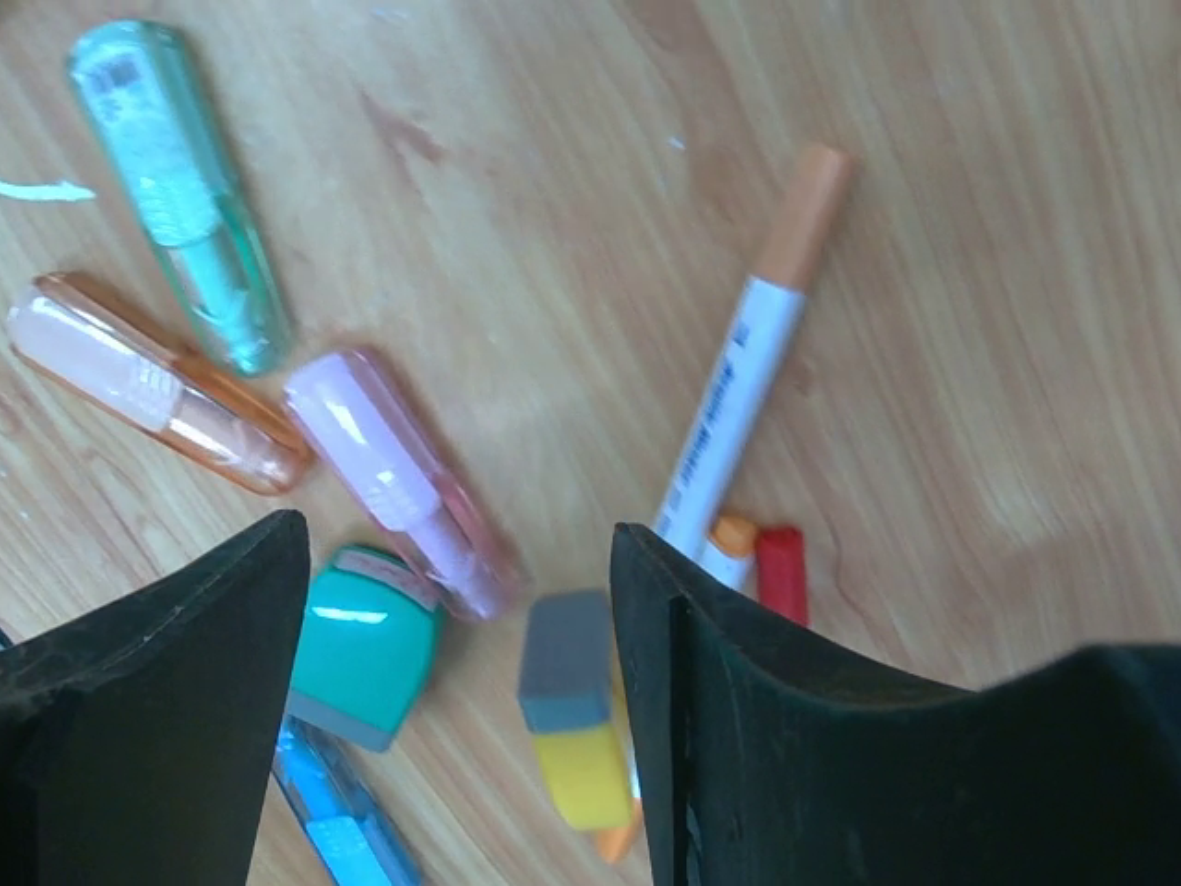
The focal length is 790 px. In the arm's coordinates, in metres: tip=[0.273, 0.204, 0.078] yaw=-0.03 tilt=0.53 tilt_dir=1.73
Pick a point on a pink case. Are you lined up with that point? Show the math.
Pink case: pixel (395, 469)
Where the gripper would land: (493, 421)
Gap right in the picture: about -0.025 m
Gap up in the picture: about -0.010 m
Picture right, in the arm's axes = (cos(yaw), sin(yaw)) = (cos(-0.03), sin(-0.03)) = (1.000, -0.030)
Picture up, in the arm's axes = (-sin(yaw), cos(yaw)) = (0.030, 1.000)
Move = gap right * picture right + gap up * picture up = -0.025 * (1.000, -0.030) + (-0.010) * (0.030, 1.000) = (-0.025, -0.009) m
Target = tip + move = (0.273, 0.204) + (-0.025, -0.009) = (0.248, 0.195) m
Distance to move = sqrt((-0.025)^2 + (-0.009)^2) = 0.027 m
Lined up (within 0.02 m)? 0.027 >= 0.02, so no
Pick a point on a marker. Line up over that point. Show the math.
Marker: pixel (739, 388)
Where the gripper would land: (493, 421)
Gap right in the picture: about 0.060 m
Gap up in the picture: about 0.015 m
Picture right, in the arm's axes = (cos(yaw), sin(yaw)) = (cos(-0.03), sin(-0.03)) = (1.000, -0.030)
Picture up, in the arm's axes = (-sin(yaw), cos(yaw)) = (0.030, 1.000)
Move = gap right * picture right + gap up * picture up = 0.060 * (1.000, -0.030) + 0.015 * (0.030, 1.000) = (0.060, 0.013) m
Target = tip + move = (0.273, 0.204) + (0.060, 0.013) = (0.333, 0.217) m
Distance to move = sqrt(0.060^2 + 0.013^2) = 0.061 m
Lined up already (within 0.02 m)? 0.061 >= 0.02, so no
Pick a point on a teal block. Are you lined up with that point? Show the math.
Teal block: pixel (368, 646)
Where the gripper would land: (493, 421)
Gap right in the picture: about -0.033 m
Gap up in the picture: about -0.060 m
Picture right, in the arm's axes = (cos(yaw), sin(yaw)) = (cos(-0.03), sin(-0.03)) = (1.000, -0.030)
Picture up, in the arm's axes = (-sin(yaw), cos(yaw)) = (0.030, 1.000)
Move = gap right * picture right + gap up * picture up = -0.033 * (1.000, -0.030) + (-0.060) * (0.030, 1.000) = (-0.035, -0.059) m
Target = tip + move = (0.273, 0.204) + (-0.035, -0.059) = (0.238, 0.145) m
Distance to move = sqrt((-0.035)^2 + (-0.059)^2) = 0.069 m
Lined up (within 0.02 m)? 0.069 >= 0.02, so no
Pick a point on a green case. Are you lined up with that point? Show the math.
Green case: pixel (176, 187)
Where the gripper would land: (493, 421)
Gap right in the picture: about -0.073 m
Gap up in the picture: about 0.061 m
Picture right, in the arm's axes = (cos(yaw), sin(yaw)) = (cos(-0.03), sin(-0.03)) = (1.000, -0.030)
Picture up, in the arm's axes = (-sin(yaw), cos(yaw)) = (0.030, 1.000)
Move = gap right * picture right + gap up * picture up = -0.073 * (1.000, -0.030) + 0.061 * (0.030, 1.000) = (-0.071, 0.063) m
Target = tip + move = (0.273, 0.204) + (-0.071, 0.063) = (0.202, 0.267) m
Distance to move = sqrt((-0.071)^2 + 0.063^2) = 0.095 m
Lined up (within 0.02 m)? 0.095 >= 0.02, so no
